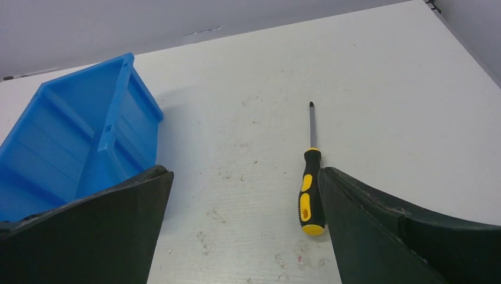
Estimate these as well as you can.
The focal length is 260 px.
(1) If the photo were a map with north at the top, would the thin metal shaft @ x=312, y=106 be south of the screwdriver @ x=312, y=217?
Solution: no
(2) Towing the screwdriver @ x=312, y=217 and the thin metal shaft @ x=312, y=106 away from the lens together, is the screwdriver @ x=312, y=217 the trailing one?
Solution: yes
(3) Which side of the gripper, left or right, faces toward the thin metal shaft @ x=312, y=106 in the camera image?
Solution: right
(4) Camera's-eye view: which sideways move, left or right, would risk hitting the screwdriver @ x=312, y=217?
Solution: right
